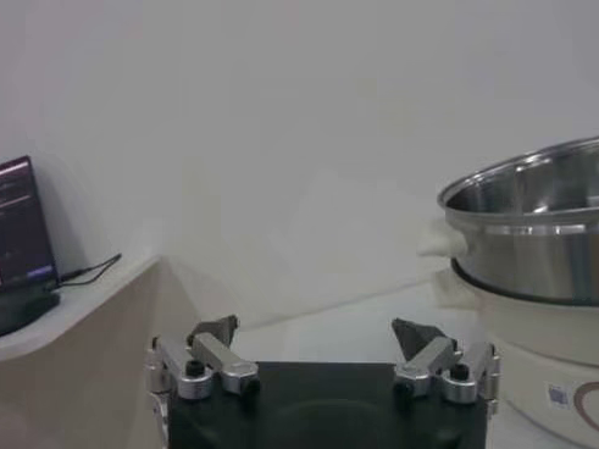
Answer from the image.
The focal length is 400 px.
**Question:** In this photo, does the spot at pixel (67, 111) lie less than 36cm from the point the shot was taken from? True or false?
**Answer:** false

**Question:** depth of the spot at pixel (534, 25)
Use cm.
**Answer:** Roughly 65.4cm.

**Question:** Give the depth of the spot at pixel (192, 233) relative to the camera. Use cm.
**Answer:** About 79.7cm.

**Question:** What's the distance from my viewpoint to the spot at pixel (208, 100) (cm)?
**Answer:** The camera is 74.7cm from the spot at pixel (208, 100).

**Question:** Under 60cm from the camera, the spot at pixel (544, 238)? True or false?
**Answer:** true

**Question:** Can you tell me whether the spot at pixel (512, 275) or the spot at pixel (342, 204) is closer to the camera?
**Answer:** The spot at pixel (512, 275) is nearer the lens.

